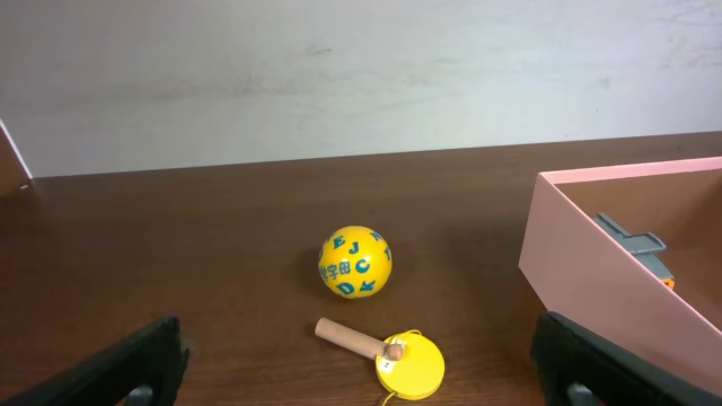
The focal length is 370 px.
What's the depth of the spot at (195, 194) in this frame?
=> ~0.532 m
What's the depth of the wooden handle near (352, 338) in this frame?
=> ~0.281 m
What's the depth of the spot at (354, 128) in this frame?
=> ~0.598 m
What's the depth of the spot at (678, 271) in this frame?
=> ~0.341 m
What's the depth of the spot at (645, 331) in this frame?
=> ~0.212 m
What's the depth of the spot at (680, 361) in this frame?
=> ~0.191 m
